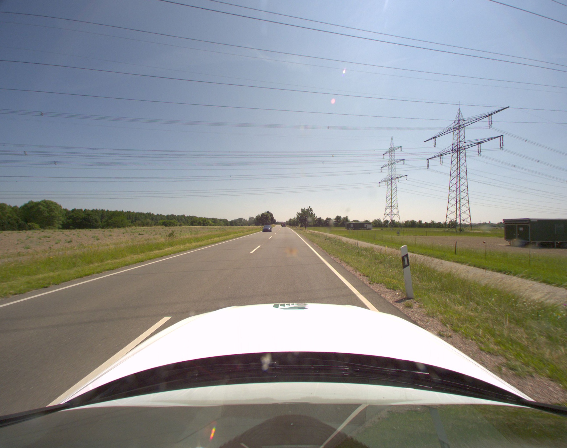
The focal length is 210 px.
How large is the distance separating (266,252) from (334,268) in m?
5.38

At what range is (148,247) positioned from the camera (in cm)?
1231

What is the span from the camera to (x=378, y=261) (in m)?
8.89

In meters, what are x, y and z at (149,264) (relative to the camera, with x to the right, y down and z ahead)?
(-5.47, 1.64, 8.44)

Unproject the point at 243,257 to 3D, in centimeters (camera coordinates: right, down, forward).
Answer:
(-207, 162, 1007)

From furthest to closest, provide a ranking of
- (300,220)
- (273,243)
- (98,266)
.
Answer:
(300,220), (273,243), (98,266)

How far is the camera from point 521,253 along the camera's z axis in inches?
723

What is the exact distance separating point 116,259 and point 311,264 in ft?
28.9

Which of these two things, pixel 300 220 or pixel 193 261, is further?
pixel 300 220

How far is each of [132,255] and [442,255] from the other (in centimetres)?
2034

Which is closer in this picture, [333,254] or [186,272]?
[186,272]

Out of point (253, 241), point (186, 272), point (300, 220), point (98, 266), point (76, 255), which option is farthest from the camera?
point (300, 220)

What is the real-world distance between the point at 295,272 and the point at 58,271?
27.0 feet

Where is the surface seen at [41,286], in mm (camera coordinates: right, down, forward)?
(-6288, 1610, 5411)

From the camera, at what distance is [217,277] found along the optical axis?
20.5 ft

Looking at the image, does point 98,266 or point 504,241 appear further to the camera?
point 504,241

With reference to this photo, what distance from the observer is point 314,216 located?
57.6m

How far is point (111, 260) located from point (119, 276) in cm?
415

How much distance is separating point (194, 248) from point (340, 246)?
984 centimetres

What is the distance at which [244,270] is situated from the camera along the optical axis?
7169 millimetres

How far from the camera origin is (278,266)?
300 inches

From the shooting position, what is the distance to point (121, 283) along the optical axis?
225 inches

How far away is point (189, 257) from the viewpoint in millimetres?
10311
